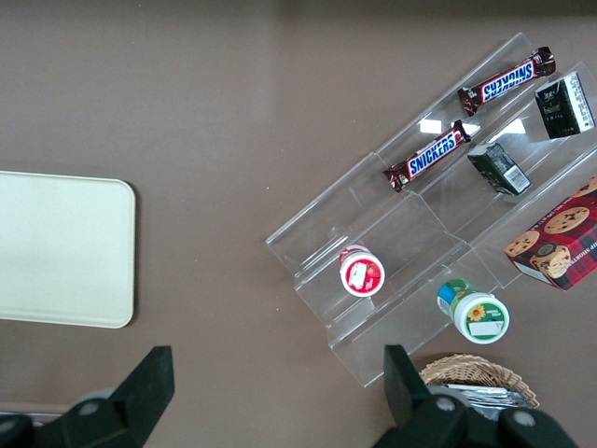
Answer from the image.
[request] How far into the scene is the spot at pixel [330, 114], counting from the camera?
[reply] 0.581 m
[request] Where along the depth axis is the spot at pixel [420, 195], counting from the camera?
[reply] 0.577 m
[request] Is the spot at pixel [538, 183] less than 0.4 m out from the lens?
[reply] no
